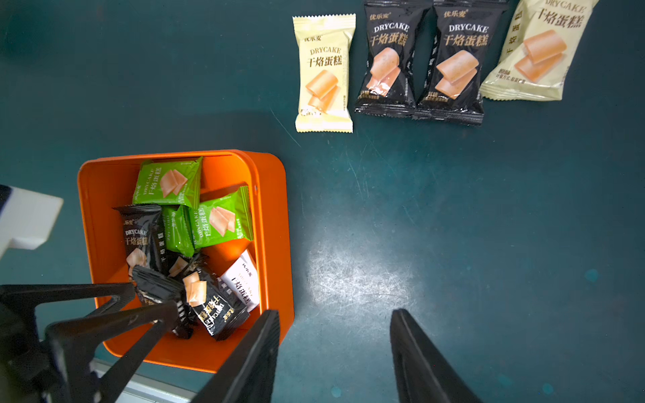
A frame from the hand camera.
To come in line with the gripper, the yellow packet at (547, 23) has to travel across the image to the left.
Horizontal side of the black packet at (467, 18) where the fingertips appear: left
